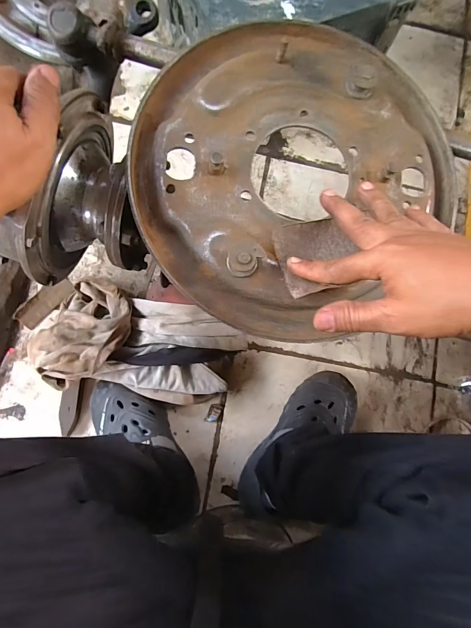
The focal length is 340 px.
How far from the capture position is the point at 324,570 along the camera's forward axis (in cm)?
30.2

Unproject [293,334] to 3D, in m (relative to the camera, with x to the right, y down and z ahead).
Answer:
(0.052, 0.018, 0.301)

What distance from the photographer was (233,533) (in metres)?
0.520

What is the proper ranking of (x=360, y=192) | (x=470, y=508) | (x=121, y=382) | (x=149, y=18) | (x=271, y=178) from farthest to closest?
(x=271, y=178), (x=121, y=382), (x=149, y=18), (x=360, y=192), (x=470, y=508)

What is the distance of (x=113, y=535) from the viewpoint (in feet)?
0.906

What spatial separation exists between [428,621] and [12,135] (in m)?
0.439

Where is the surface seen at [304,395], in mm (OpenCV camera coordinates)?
(123, 145, 600)

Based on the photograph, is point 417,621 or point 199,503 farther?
point 199,503

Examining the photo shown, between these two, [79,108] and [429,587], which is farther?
[79,108]

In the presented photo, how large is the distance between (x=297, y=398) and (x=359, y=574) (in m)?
0.335

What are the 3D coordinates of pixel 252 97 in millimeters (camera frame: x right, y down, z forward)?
(16, -197, 307)

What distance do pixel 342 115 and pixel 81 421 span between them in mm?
609

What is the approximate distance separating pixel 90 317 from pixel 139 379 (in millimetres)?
132

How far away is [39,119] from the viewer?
0.230 metres

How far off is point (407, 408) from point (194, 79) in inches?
25.30

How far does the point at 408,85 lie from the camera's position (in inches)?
13.20

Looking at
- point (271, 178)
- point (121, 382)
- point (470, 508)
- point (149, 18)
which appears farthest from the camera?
point (271, 178)

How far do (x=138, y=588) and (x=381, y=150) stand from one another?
1.408 feet

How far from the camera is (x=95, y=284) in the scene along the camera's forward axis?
0.586 metres

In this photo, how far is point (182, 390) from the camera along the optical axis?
0.555 m

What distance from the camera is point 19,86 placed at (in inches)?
9.33

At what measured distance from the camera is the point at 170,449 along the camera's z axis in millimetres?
539
